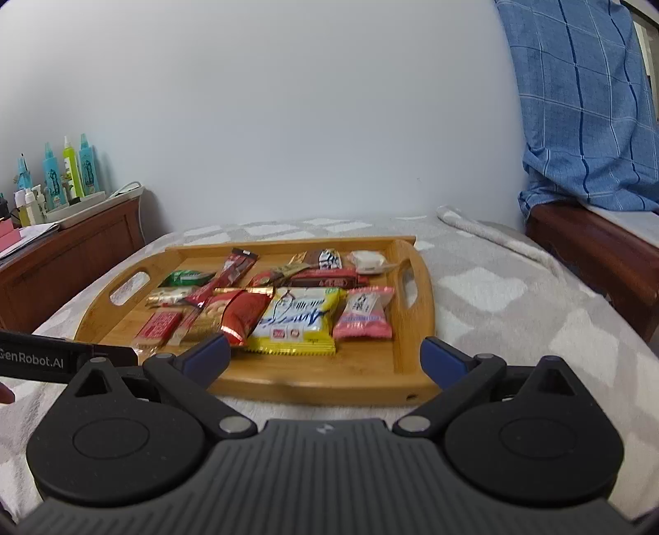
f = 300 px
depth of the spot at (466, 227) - 51 centimetres
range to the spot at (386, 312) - 27 centimetres
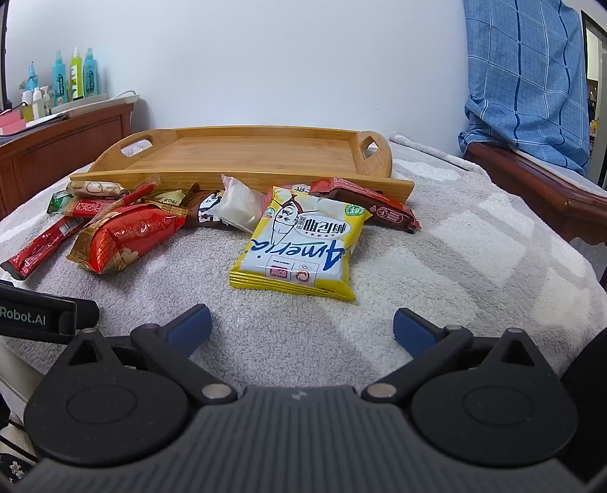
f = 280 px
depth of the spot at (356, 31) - 57 centimetres
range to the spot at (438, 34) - 54 centimetres
